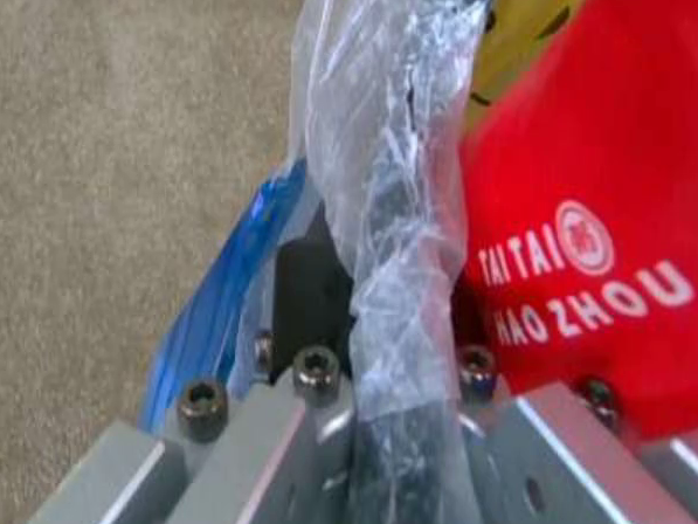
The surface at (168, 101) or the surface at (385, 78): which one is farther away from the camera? Comparing the surface at (168, 101) with the surface at (385, 78), the object at greater depth is the surface at (168, 101).
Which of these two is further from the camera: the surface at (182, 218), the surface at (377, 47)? Of the surface at (182, 218) and the surface at (377, 47), the camera is farther from the surface at (182, 218).
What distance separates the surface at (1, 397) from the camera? The camera sees the surface at (1, 397) at a depth of 388 millimeters.
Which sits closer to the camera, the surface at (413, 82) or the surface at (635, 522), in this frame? Of the two, the surface at (413, 82) and the surface at (635, 522), the one nearest the camera is the surface at (635, 522).
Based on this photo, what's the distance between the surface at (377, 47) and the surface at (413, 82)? From the surface at (377, 47) to the surface at (413, 82) it is 9 millimeters.
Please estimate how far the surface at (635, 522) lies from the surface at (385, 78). Straight-line distance, the surface at (635, 522) to the surface at (385, 78): 68 millimeters.
